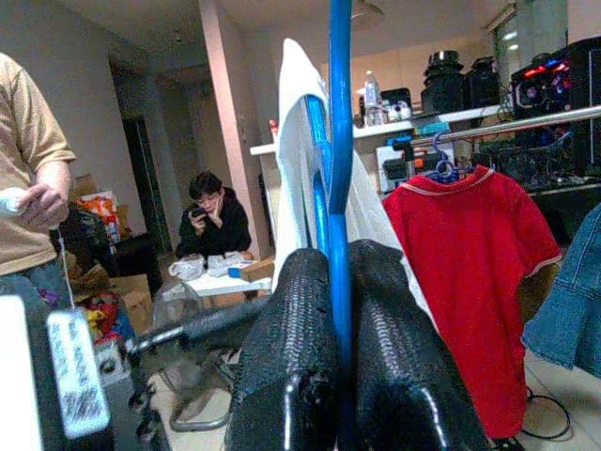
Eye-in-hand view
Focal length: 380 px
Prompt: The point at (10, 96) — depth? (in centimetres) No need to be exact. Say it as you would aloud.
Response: eighty-nine centimetres

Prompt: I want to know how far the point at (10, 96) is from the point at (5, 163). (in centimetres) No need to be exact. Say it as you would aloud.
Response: seventeen centimetres

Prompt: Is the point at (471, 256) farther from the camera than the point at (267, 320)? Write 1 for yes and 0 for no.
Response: 1

